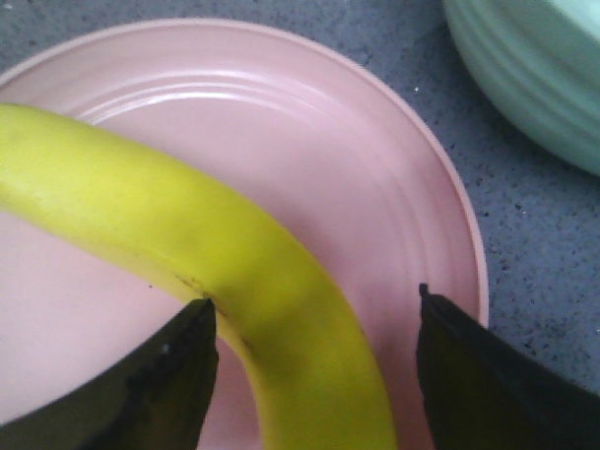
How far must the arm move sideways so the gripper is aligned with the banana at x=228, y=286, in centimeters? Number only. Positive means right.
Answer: -2.3
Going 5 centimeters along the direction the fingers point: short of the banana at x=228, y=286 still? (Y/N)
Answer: N.
